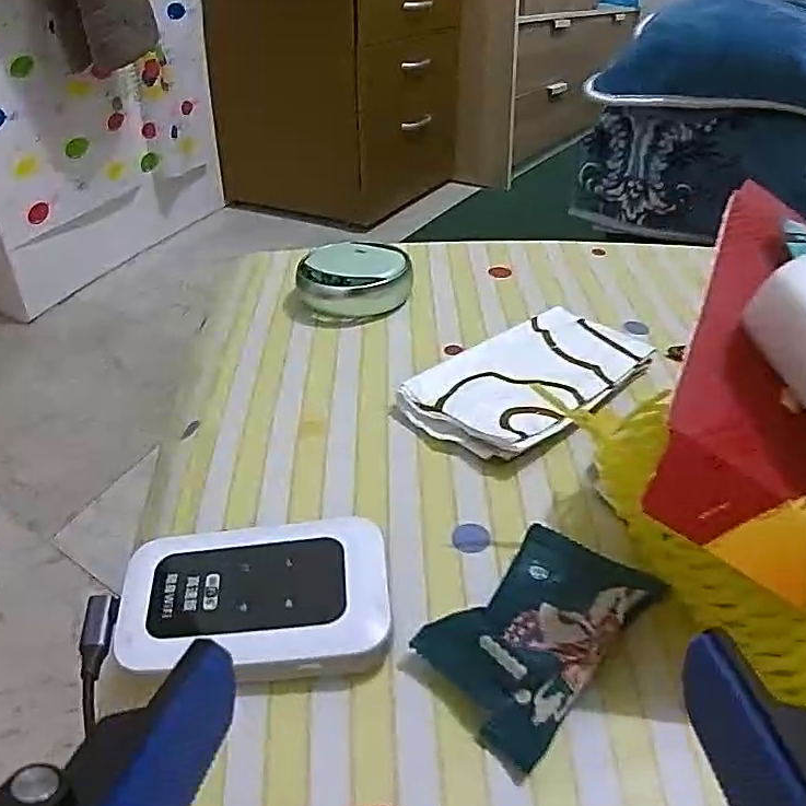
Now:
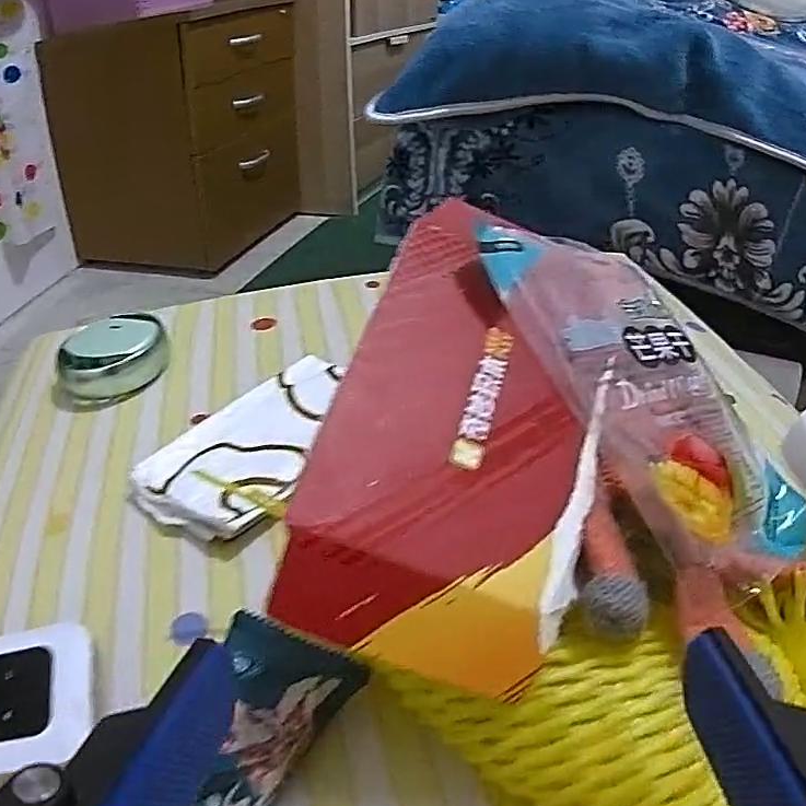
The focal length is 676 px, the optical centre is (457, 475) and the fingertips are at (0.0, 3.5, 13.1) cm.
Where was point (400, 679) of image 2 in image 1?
[703, 594]
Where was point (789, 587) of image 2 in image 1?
out of view
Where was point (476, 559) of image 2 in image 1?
[803, 485]
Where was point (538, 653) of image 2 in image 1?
out of view
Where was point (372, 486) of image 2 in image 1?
[729, 407]
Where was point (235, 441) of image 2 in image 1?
[501, 372]
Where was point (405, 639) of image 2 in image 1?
[745, 546]
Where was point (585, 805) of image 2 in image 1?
out of view
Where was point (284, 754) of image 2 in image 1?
[597, 654]
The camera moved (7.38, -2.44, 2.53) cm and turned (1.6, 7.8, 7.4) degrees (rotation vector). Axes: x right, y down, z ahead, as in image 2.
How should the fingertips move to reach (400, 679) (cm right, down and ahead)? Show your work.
Match in image 1: (703, 594)
Lens distortion: too large to triangulate
Depth ≈ 19.4 cm
Right of the camera ≈ -1.7 cm
Down from the camera ≈ 6.1 cm
From the fingertips = (right, down, depth) - fingertips = (-1.7, 6.1, 19.4) - (0.0, 3.5, 13.1) = (-1.7, 2.6, 6.3) cm
Would the fingertips close on that exact spot? no
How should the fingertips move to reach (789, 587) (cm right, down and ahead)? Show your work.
Match in image 1: out of view, so can't triangulate
Depth ≈ 19.6 cm
Right of the camera ≈ 10.6 cm
Down from the camera ≈ 3.6 cm
From the fingertips = (right, down, depth) - fingertips = (10.6, 3.6, 19.6) - (0.0, 3.5, 13.1) = (10.6, 0.1, 6.5) cm
Would the fingertips close on that exact spot? no
